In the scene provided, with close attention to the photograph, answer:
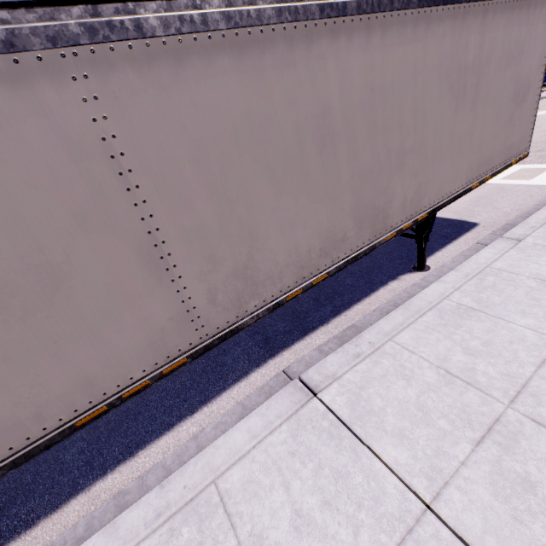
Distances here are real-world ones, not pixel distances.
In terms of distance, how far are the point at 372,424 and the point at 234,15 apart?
3.70 m

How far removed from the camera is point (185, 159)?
2.26 m

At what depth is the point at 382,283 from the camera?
516cm

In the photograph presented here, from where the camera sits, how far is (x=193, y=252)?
253 centimetres

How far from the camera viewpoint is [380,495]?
2135 mm

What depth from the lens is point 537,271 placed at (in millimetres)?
4203

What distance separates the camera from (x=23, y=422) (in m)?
2.20

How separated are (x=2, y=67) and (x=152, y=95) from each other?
2.66 feet

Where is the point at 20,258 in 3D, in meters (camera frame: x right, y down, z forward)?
(-1.74, -0.10, 1.88)

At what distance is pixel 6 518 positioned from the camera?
298 centimetres

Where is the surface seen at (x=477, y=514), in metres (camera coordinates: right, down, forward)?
(1.44, 1.70, 1.92)

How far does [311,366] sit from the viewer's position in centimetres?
362

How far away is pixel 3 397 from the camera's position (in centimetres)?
207

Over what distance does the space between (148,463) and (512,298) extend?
16.8 feet

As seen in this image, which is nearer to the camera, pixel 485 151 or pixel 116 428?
pixel 116 428

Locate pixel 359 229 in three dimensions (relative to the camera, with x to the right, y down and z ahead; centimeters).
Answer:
(117, -58, 368)

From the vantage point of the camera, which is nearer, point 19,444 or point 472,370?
point 19,444

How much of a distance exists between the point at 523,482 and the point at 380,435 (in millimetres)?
996

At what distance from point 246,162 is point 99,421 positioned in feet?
13.0

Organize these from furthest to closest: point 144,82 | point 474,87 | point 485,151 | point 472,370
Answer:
point 485,151 → point 474,87 → point 472,370 → point 144,82

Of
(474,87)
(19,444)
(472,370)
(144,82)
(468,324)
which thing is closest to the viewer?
(144,82)

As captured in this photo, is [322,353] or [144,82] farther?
[322,353]

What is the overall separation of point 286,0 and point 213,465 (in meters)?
4.25
